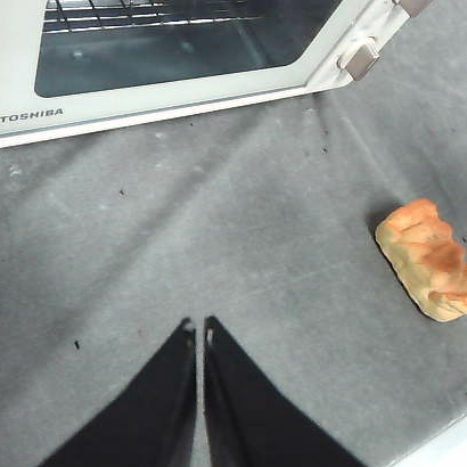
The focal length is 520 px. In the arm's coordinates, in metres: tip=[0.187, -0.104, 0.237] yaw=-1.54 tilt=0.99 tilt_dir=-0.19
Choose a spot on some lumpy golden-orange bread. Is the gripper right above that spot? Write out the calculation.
Lumpy golden-orange bread: pixel (416, 242)
Going straight down, the gripper lands at: (84, 455)
Offset right in the image ≈ 0.255 m
Offset up in the image ≈ 0.171 m
Image right, in the arm's axes = (cos(yaw), sin(yaw)) = (cos(-1.54), sin(-1.54)) = (0.031, -1.000)
Image up, in the arm's axes = (-sin(yaw), cos(yaw)) = (1.000, 0.031)
Move = offset right * image right + offset up * image up = 0.255 * (0.031, -1.000) + 0.171 * (1.000, 0.031) = (0.179, -0.250) m
Target = tip + move = (0.187, -0.104) + (0.179, -0.250) = (0.366, -0.354) m
Length of the move = sqrt(0.179^2 + (-0.250)^2) = 0.307 m
Lined up (within 0.02 m)? 0.307 >= 0.02, so no
